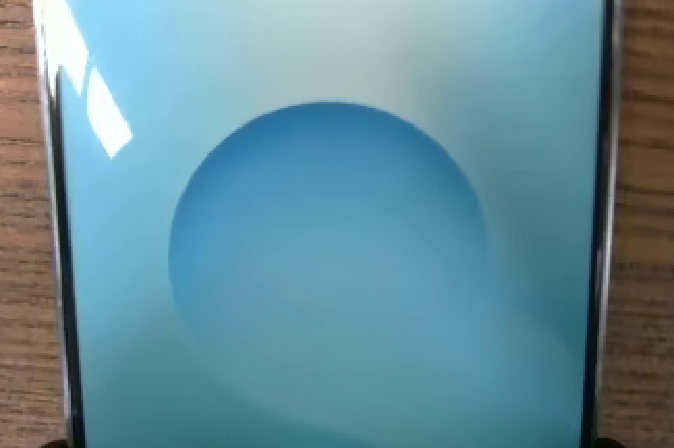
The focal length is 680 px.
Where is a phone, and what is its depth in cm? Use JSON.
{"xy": [330, 42], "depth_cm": 7.9}
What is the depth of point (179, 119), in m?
0.081
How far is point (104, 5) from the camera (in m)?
0.080
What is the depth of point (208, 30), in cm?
7.9
